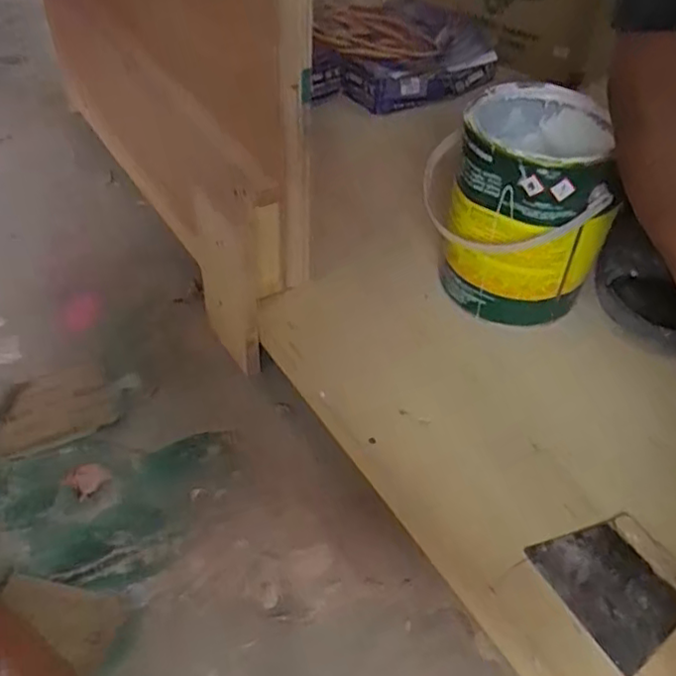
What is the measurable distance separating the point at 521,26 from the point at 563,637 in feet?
3.091

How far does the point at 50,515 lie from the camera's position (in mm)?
655

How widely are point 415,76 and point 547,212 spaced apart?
49.8cm

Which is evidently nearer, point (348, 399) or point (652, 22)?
point (652, 22)

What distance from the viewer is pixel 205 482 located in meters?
0.688

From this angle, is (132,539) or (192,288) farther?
(192,288)

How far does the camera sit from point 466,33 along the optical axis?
1.139m

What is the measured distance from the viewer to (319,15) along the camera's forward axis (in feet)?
3.855

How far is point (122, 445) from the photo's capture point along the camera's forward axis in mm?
723

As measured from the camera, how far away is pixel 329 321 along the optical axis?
71.4 cm

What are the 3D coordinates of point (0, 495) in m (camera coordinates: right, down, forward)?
(-0.343, 0.160, 0.662)

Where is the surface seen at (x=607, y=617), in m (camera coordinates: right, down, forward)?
(0.207, 0.215, 0.501)

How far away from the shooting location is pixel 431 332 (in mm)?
706

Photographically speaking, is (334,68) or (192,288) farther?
(334,68)

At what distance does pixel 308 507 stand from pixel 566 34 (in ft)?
2.868

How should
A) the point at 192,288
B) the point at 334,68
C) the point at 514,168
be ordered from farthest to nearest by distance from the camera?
the point at 334,68
the point at 192,288
the point at 514,168

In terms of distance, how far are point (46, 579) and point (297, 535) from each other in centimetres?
24.0

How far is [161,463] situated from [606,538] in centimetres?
44.6

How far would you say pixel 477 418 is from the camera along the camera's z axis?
0.629 metres

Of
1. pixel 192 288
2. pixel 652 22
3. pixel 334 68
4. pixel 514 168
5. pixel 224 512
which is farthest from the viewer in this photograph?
pixel 334 68

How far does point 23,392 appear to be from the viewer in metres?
0.755

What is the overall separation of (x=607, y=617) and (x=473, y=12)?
3.252 feet

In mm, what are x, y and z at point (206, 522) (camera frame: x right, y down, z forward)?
(-133, 187, 658)
